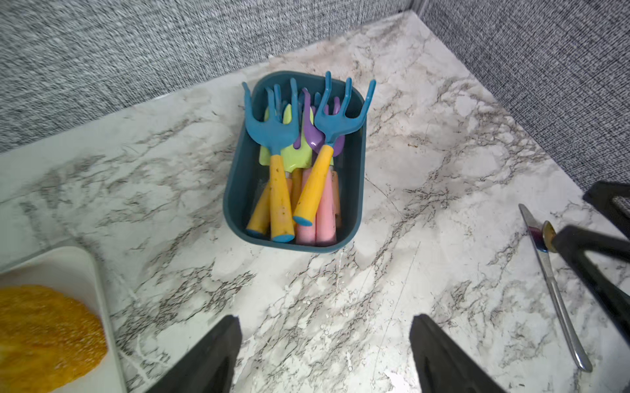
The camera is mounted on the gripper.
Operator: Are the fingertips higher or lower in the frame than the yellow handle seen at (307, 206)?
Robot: lower
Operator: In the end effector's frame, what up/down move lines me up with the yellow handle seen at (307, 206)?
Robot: 29 mm down
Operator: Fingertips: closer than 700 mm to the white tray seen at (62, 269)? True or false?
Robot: true
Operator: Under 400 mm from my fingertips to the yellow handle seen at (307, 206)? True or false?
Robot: true
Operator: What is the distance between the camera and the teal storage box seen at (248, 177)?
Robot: 291 mm
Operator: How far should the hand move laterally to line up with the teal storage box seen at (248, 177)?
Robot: 98 mm to the left
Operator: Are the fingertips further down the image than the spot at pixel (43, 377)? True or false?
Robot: false
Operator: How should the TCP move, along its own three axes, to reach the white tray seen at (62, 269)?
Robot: 305 mm to the left; 96 mm down; 134 mm forward
